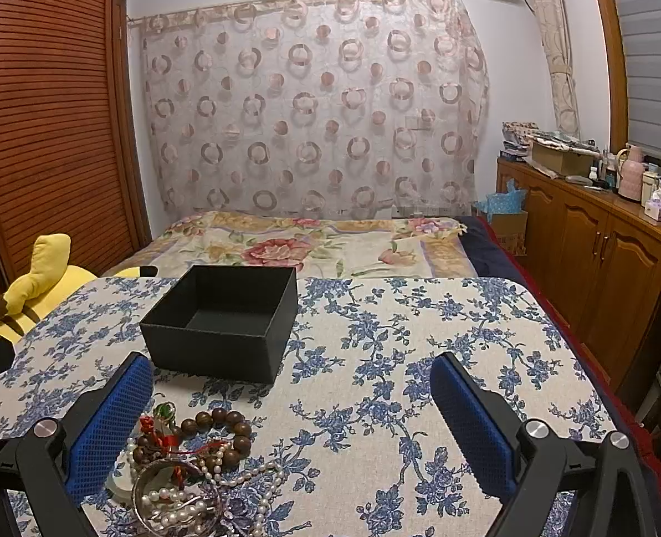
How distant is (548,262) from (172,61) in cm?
256.3

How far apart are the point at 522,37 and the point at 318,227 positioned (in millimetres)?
1949

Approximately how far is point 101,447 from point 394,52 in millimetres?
2253

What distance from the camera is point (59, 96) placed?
2.511 ft

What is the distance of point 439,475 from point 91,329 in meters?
0.422

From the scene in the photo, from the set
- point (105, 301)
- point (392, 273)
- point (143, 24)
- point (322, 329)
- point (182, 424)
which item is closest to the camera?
point (182, 424)

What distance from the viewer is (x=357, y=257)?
1.214m

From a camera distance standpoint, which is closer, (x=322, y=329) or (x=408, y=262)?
(x=322, y=329)

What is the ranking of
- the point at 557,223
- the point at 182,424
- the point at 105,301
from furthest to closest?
1. the point at 557,223
2. the point at 105,301
3. the point at 182,424

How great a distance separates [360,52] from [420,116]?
545 mm

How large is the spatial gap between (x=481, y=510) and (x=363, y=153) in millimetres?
2104

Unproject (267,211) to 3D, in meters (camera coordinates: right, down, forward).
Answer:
(-0.418, -0.384, 2.249)

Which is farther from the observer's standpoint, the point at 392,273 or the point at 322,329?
the point at 392,273

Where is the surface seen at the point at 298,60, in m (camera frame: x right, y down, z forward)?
(-0.168, -1.288, 1.833)

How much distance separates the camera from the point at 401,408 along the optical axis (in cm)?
26.3

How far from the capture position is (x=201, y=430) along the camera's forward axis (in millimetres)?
240

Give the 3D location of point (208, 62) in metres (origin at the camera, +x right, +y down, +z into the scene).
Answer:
(-0.759, -1.342, 1.816)

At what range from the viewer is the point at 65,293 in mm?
594

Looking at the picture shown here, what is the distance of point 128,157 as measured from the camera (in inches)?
48.48

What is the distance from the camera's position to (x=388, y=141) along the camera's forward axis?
2037mm

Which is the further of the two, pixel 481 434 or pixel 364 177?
pixel 364 177

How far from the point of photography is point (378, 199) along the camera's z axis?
86.54 inches

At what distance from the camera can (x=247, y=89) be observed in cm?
190.9
